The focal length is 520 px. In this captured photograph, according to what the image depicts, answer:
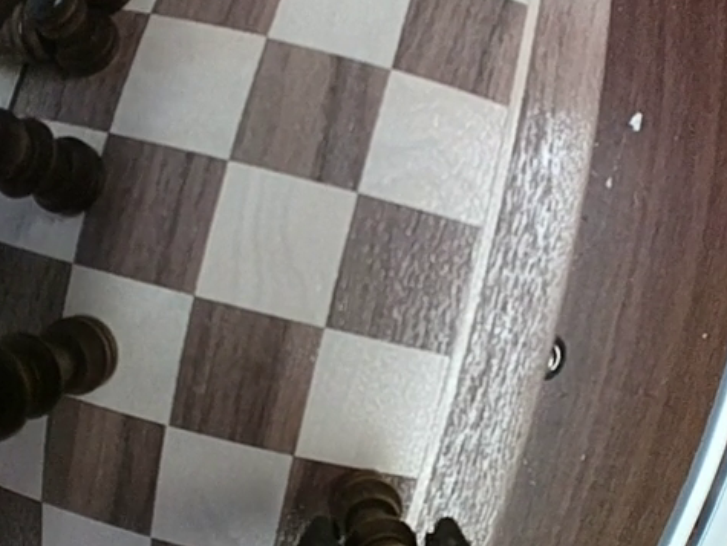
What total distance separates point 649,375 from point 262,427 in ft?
0.41

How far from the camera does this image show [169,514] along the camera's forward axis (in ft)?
0.35

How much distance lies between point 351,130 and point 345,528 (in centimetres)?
8.6

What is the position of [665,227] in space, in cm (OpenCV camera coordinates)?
(10.0, -1.5, 15.0)

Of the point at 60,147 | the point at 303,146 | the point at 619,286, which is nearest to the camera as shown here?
the point at 60,147

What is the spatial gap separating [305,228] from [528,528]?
11.8 cm

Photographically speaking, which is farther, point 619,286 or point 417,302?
point 619,286

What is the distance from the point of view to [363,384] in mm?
114

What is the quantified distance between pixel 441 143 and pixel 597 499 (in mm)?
126

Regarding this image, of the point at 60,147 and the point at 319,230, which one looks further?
the point at 319,230

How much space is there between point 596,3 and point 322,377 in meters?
0.12

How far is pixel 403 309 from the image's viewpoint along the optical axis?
0.12 m

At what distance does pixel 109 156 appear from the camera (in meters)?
0.10

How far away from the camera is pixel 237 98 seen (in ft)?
0.36

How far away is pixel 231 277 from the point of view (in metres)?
0.11

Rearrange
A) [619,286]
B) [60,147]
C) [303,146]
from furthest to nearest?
[619,286] → [303,146] → [60,147]

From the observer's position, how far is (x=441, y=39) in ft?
0.38

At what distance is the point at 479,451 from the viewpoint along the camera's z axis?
4.63 inches

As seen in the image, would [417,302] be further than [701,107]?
No

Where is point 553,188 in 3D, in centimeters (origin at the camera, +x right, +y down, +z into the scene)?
(4.6, -2.1, 11.9)

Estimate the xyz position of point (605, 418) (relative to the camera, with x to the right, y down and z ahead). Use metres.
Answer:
(0.077, 0.047, 0.148)

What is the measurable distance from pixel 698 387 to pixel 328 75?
159mm

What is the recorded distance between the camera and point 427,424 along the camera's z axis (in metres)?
0.12
